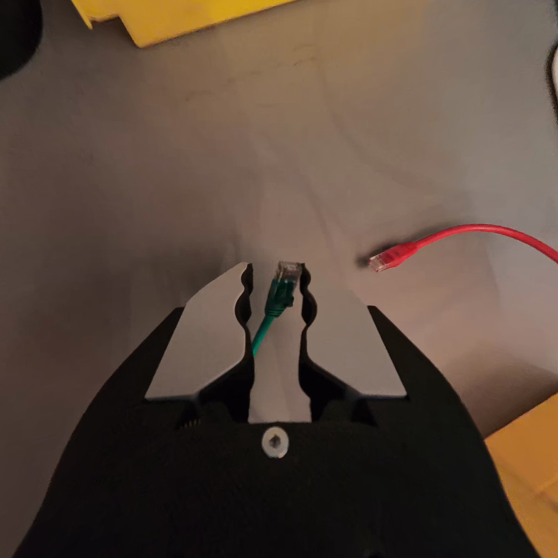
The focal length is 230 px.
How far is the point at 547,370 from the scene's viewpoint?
232 millimetres

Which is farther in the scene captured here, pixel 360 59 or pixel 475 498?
pixel 360 59

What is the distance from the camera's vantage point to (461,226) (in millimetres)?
193

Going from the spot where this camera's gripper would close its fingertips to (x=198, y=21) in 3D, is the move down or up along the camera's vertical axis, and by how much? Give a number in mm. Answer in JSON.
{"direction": "up", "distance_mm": 159}

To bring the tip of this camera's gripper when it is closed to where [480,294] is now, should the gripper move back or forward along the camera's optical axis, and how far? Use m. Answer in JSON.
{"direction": "forward", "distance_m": 0.067}

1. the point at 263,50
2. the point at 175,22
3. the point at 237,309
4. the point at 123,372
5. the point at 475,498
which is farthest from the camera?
the point at 263,50

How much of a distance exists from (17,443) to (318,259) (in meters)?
0.240

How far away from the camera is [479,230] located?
0.194 metres

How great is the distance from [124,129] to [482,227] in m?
0.278

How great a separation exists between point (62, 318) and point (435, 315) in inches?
11.28

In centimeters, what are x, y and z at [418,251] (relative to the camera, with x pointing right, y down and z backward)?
(11.8, -2.3, -19.9)

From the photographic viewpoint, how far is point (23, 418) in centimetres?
15.4

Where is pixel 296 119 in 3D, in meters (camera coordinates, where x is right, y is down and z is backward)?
(0.013, -0.118, -0.174)

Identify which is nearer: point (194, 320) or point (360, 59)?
point (194, 320)

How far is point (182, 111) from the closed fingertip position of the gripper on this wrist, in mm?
127

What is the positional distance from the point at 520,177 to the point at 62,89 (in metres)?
0.361

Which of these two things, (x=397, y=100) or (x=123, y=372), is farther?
(x=397, y=100)

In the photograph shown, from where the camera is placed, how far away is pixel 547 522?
15.4 cm

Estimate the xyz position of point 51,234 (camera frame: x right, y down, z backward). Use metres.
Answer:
(-0.147, -0.029, -0.151)

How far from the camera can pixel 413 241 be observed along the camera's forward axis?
0.197 meters

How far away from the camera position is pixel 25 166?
147 mm

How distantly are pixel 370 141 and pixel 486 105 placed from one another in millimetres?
114

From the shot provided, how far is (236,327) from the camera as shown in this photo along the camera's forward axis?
0.277 feet

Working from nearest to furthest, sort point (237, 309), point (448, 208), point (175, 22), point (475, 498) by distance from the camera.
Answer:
point (475, 498)
point (237, 309)
point (175, 22)
point (448, 208)

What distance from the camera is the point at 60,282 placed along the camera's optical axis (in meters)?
0.154

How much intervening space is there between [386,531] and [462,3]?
332 millimetres

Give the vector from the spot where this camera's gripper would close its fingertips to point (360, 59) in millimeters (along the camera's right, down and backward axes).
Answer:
(63, -161, -34)
